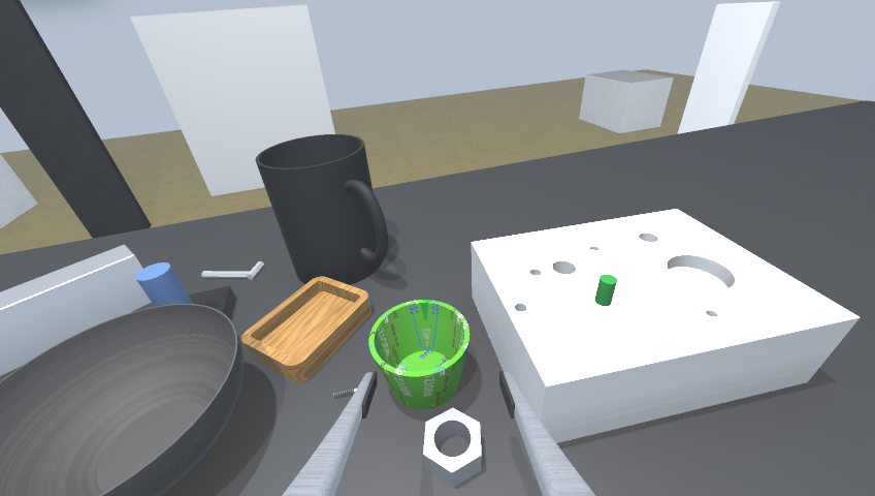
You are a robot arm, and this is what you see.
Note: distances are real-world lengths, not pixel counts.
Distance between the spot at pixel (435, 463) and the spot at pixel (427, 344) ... 0.089 meters
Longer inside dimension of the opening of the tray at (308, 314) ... 0.075 meters
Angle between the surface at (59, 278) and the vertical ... 89 degrees
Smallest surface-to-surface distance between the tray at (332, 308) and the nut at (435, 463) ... 0.100 meters
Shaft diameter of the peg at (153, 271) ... 0.022 meters
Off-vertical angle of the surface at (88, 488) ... 53 degrees
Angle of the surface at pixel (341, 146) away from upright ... 0 degrees
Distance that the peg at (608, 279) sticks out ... 0.018 meters
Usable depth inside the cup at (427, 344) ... 0.042 meters
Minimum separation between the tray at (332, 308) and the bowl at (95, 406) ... 0.018 meters
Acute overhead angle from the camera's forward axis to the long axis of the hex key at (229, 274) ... 82 degrees
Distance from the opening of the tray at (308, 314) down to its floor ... 0.012 meters
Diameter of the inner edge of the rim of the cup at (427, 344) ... 0.059 meters
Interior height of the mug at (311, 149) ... 0.116 meters
